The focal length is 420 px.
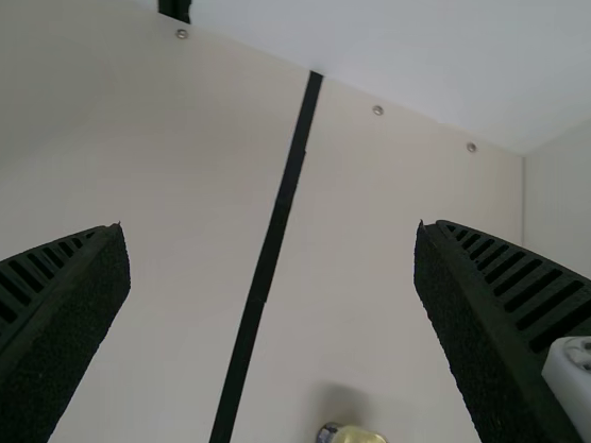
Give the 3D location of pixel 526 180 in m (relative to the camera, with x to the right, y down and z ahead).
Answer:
(0.313, -0.056, 0.556)

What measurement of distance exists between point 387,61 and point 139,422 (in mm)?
447

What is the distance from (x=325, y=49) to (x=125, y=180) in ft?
0.885

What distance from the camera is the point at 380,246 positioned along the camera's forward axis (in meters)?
0.471

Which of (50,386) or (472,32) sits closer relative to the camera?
(50,386)

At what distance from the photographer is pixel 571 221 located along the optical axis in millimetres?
468

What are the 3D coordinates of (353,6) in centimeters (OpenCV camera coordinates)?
(6.0, -22.2, 42.2)

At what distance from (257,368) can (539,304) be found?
353 millimetres

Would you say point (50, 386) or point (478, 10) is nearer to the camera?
point (50, 386)

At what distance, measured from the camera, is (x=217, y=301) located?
0.406 meters

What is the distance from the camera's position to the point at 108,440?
0.348 meters

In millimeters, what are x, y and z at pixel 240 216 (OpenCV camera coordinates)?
(-57, -6, 438)

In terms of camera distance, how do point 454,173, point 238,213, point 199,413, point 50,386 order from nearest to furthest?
point 50,386, point 199,413, point 238,213, point 454,173

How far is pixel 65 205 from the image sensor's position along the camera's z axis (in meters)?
0.394

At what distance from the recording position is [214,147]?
45.4 cm

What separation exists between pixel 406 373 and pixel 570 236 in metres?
0.242

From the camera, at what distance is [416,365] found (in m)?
0.441

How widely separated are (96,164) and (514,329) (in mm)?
422

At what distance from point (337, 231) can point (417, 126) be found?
0.625ft

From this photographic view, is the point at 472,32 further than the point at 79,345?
Yes

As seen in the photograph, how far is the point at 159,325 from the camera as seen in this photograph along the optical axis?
385mm

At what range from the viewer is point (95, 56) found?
0.448 metres

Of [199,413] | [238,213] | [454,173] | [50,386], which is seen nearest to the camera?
[50,386]
